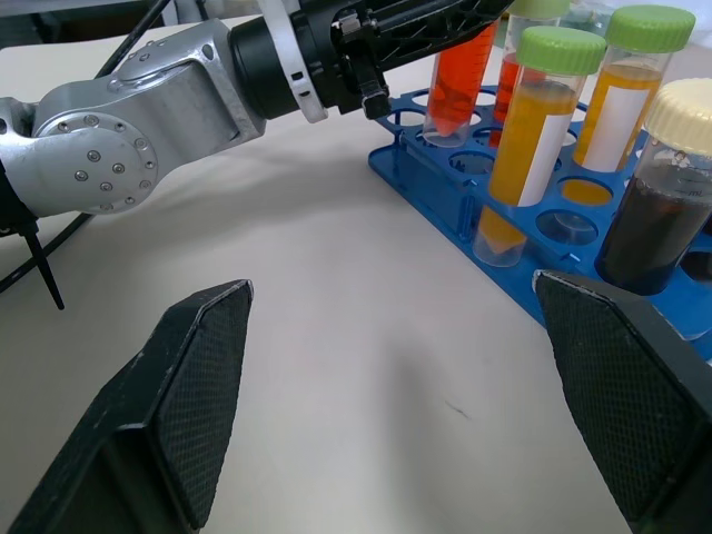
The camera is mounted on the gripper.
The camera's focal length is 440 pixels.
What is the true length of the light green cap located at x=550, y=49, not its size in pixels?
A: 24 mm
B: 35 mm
B
